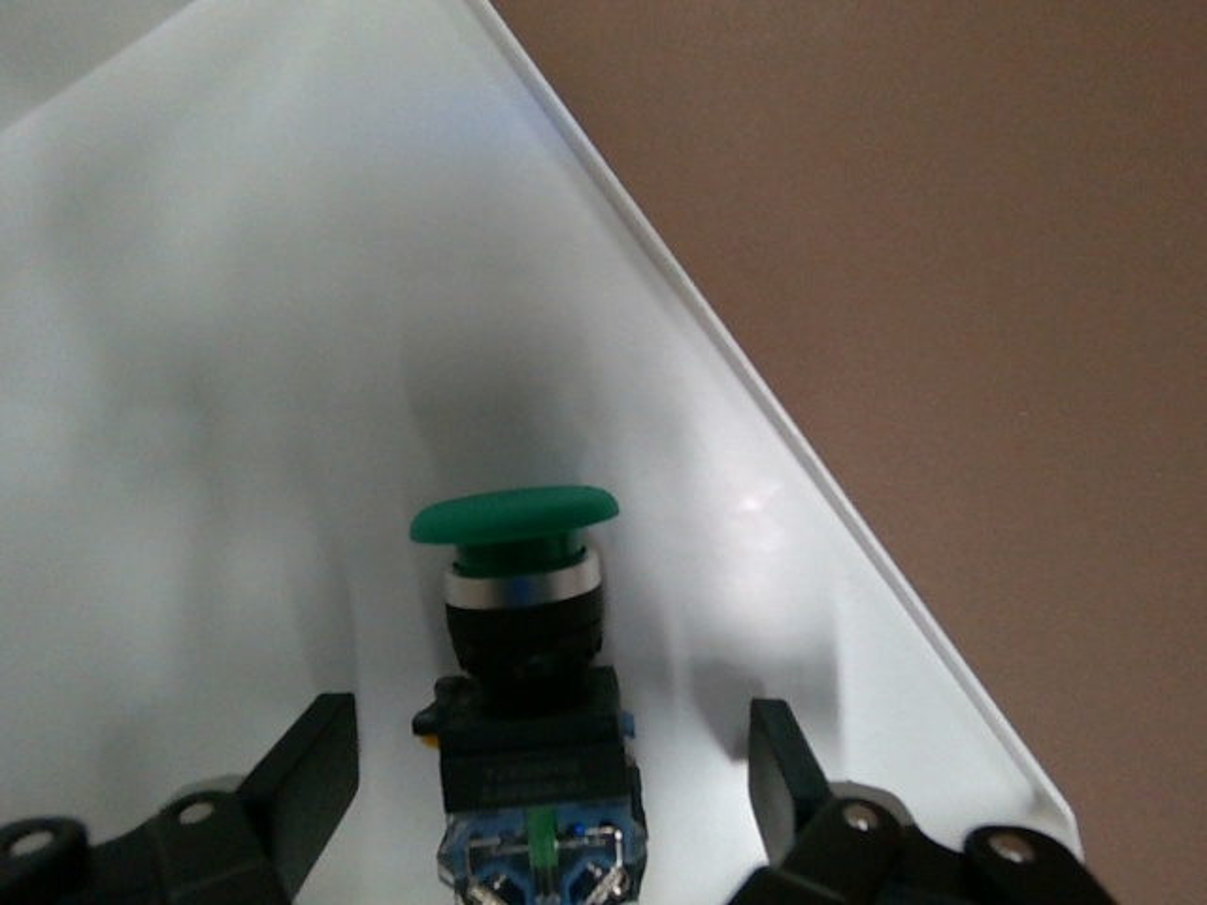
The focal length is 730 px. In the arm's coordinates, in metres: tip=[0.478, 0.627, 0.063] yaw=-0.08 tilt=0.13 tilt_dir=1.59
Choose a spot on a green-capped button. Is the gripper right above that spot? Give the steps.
Green-capped button: at (510, 532)
Where the gripper would land: (560, 720)
Gap right in the picture ≈ -0.006 m
Gap up in the picture ≈ 0.046 m
Picture right, in the arm's axes = (cos(yaw), sin(yaw)) = (cos(-0.08), sin(-0.08)) = (0.997, -0.080)
Picture up, in the arm's axes = (-sin(yaw), cos(yaw)) = (0.080, 0.997)
Move = gap right × picture right + gap up × picture up = -0.006 × (0.997, -0.080) + 0.046 × (0.080, 0.997) = (-0.002, 0.046) m
Goal = tip + move = (0.478, 0.627) + (-0.002, 0.046) = (0.476, 0.673) m
Length of the move = √((-0.002)² + 0.046²) = 0.046 m
Lined up (within 0.02 m)? 0.046 ≥ 0.02, so no
